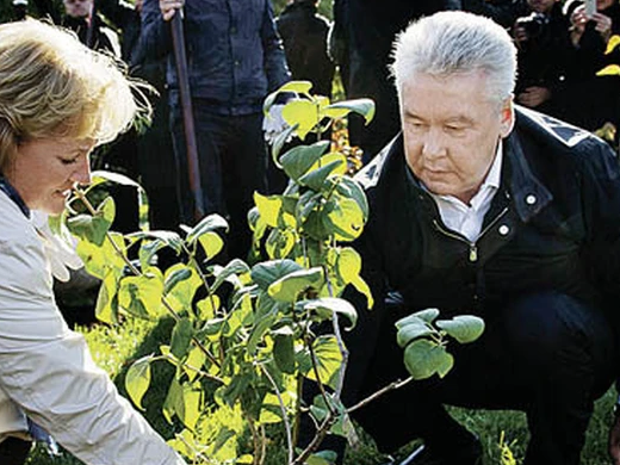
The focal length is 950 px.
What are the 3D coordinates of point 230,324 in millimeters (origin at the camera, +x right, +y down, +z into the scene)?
(-140, 163, 1658)

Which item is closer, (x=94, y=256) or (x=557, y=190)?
(x=94, y=256)

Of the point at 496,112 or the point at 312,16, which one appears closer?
the point at 496,112

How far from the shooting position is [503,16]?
20.2 feet

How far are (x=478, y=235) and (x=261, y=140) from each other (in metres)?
2.68

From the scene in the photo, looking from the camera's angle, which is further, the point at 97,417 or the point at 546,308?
the point at 546,308

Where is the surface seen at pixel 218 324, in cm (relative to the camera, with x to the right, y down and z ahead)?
(-16, 16, 167)

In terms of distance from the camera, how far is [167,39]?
4723 millimetres

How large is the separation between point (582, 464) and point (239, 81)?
2.66m

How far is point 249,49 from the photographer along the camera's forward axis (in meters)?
4.88

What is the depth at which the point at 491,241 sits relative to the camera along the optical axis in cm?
245

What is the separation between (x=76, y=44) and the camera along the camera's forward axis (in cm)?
189

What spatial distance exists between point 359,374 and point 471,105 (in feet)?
2.32

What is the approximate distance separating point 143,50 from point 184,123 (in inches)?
20.1

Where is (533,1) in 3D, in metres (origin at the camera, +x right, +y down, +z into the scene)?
(1.40, -1.44, 6.05)

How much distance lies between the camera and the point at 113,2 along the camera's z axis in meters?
5.88

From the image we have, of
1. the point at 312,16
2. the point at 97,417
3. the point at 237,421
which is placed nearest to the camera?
the point at 97,417

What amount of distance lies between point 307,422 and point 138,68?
3.06 m

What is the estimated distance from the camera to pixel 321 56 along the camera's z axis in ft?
23.7

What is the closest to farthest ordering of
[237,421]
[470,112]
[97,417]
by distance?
[97,417] → [470,112] → [237,421]

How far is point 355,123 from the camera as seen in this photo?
5.54 m

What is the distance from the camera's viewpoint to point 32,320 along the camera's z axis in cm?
171

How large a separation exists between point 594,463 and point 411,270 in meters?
1.03
